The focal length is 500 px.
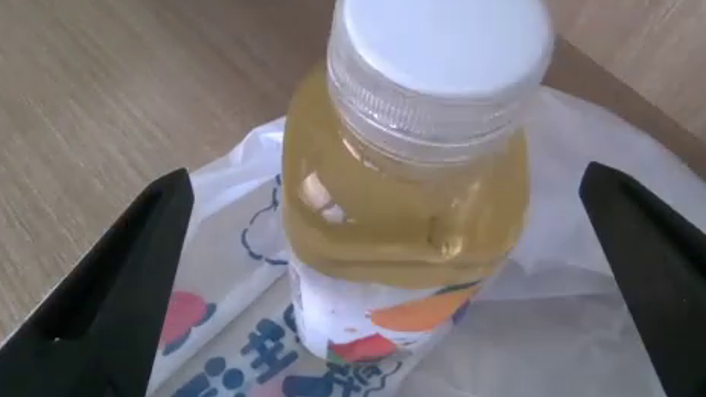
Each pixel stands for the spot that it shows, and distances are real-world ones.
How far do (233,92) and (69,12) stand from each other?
0.11m

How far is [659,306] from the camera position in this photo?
0.303ft

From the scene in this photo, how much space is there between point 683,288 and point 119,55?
284 millimetres

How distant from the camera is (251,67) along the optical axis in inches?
11.16

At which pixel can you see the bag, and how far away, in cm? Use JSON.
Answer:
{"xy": [225, 347], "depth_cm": 19.7}

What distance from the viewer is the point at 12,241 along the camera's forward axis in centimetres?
21.8

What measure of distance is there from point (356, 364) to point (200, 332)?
6.3 centimetres

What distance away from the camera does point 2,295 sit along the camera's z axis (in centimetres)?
20.6

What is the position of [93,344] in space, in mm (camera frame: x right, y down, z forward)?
(-38, 22, 72)

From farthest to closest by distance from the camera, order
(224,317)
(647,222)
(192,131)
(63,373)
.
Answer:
(192,131), (224,317), (647,222), (63,373)

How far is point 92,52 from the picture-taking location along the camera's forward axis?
27.4cm

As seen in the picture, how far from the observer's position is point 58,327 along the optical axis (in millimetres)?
75

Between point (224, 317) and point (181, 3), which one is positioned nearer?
point (224, 317)

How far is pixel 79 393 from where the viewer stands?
68 millimetres

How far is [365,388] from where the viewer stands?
200 mm

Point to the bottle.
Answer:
[408, 225]

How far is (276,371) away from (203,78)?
0.544 ft

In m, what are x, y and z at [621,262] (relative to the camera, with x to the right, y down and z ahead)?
(0.057, 0.014, 0.105)

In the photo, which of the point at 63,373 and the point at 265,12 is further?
the point at 265,12
